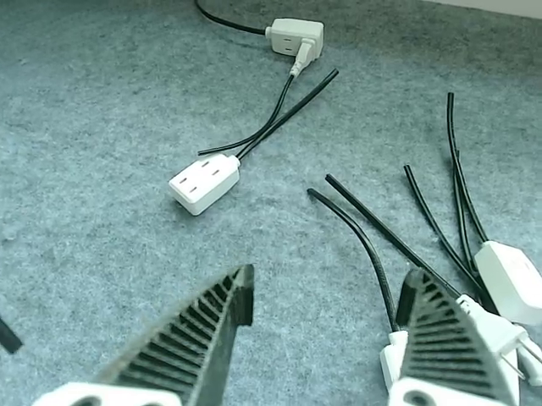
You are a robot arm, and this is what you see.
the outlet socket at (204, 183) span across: 3.3 centimetres
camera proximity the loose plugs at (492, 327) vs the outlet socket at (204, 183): The loose plugs
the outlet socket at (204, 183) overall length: 5.6 centimetres
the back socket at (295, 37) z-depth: 36.6 centimetres
